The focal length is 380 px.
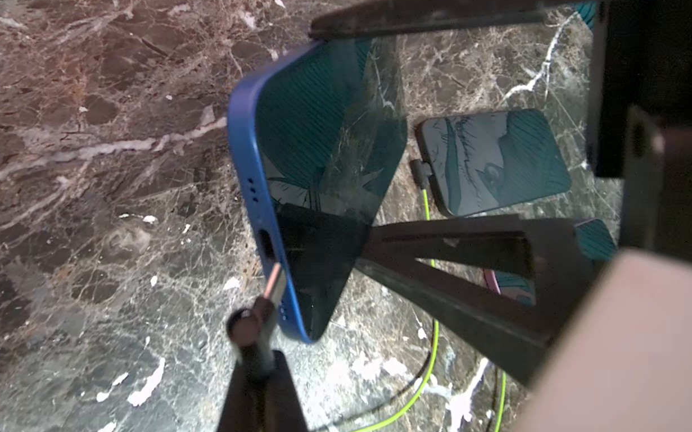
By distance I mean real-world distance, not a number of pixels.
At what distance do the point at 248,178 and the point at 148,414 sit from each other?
0.147m

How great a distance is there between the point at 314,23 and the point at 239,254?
0.133 meters

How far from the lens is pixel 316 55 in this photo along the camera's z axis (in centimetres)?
10.1

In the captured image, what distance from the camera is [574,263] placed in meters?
0.135

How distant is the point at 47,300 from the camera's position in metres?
0.152

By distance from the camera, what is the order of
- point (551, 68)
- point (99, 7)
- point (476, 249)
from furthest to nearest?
1. point (551, 68)
2. point (99, 7)
3. point (476, 249)

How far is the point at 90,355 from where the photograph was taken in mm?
160

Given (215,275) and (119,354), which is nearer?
(119,354)

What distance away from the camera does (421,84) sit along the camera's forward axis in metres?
0.312

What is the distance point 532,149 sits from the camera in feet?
1.181

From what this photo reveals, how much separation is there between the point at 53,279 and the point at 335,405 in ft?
0.520

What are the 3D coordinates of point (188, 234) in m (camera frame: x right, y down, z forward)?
(-0.084, 0.010, 0.192)

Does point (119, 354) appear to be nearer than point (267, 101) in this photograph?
No

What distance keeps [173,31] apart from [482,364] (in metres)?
0.283

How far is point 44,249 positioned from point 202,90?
11.5 centimetres

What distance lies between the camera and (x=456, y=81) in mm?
335

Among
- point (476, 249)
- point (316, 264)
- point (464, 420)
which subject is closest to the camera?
point (316, 264)

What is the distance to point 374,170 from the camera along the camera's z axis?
0.151 m

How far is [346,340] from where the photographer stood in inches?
9.30

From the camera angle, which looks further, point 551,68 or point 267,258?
point 551,68

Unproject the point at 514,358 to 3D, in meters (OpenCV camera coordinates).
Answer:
(0.041, 0.033, 0.116)

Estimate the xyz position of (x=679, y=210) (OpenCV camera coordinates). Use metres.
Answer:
(0.058, -0.002, 0.083)

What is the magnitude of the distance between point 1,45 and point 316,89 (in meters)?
0.177
